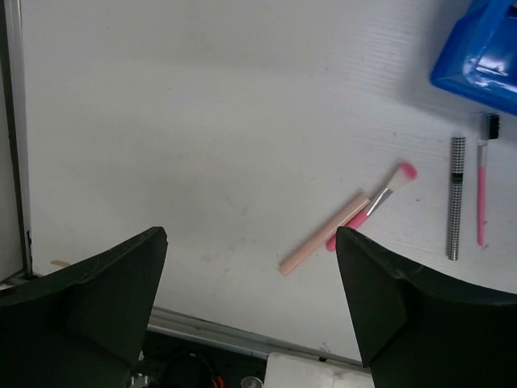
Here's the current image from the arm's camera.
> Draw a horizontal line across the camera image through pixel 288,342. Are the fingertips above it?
Yes.
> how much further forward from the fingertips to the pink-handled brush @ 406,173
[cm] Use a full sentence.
Along where the gripper points, the separation between its tips and the pink-handled brush @ 406,173 is 13.8 cm.
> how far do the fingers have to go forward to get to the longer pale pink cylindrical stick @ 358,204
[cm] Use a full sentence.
In the pointing direction, the distance still to close between the jaws and the longer pale pink cylindrical stick @ 358,204 is 12.3 cm.
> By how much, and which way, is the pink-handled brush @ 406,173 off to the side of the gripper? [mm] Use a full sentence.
Measured sideways from the fingers, the position of the pink-handled brush @ 406,173 is 154 mm right.
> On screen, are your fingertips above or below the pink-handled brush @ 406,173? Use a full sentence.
The fingertips appear below the pink-handled brush @ 406,173 in the picture.
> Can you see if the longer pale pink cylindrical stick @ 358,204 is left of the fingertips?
No
